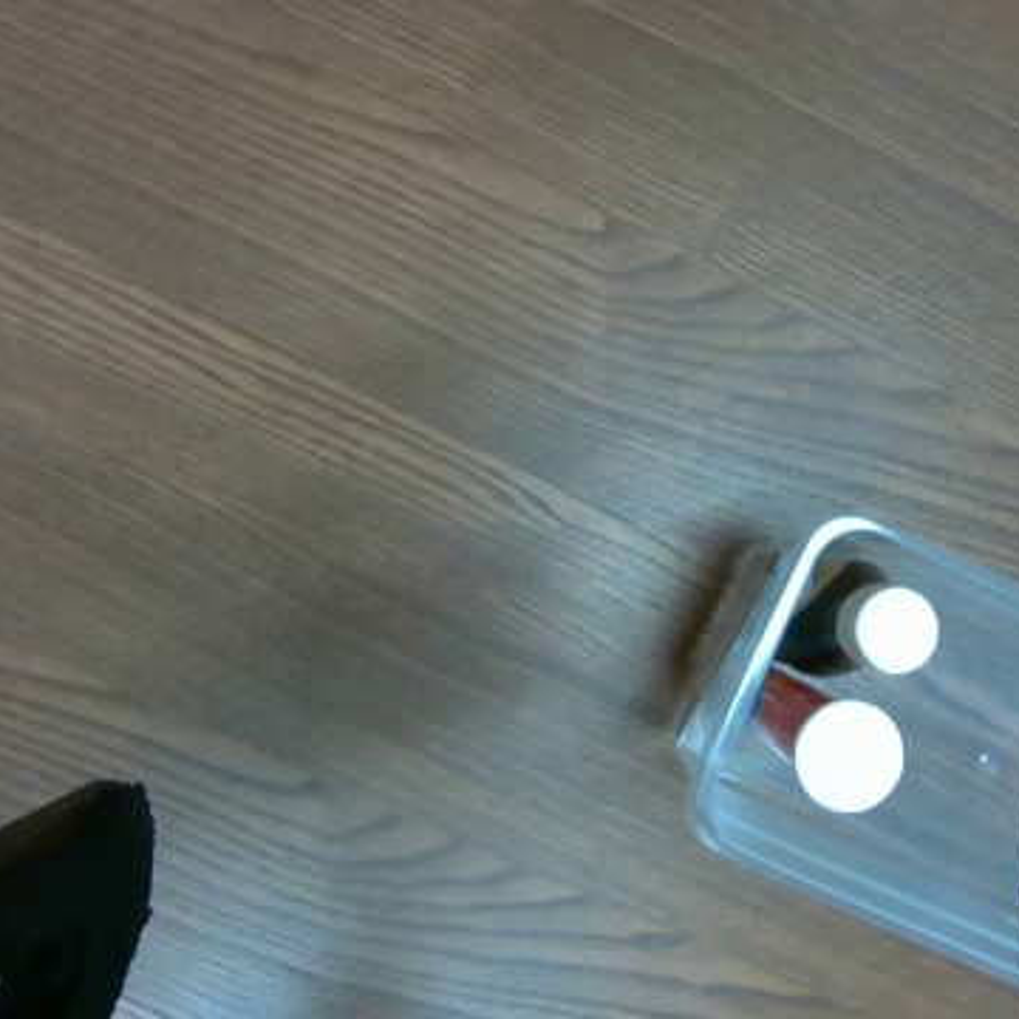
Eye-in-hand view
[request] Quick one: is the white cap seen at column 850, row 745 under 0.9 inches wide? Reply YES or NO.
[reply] NO
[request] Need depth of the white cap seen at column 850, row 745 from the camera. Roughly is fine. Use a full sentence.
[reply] By my estimate, the white cap seen at column 850, row 745 is 11 inches from the camera.
